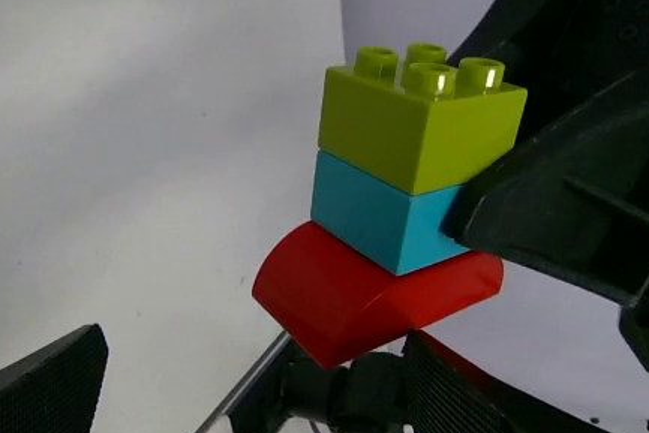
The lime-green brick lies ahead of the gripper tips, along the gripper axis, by 1.1 cm.
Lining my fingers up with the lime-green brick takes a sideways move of 3.4 cm to the right.
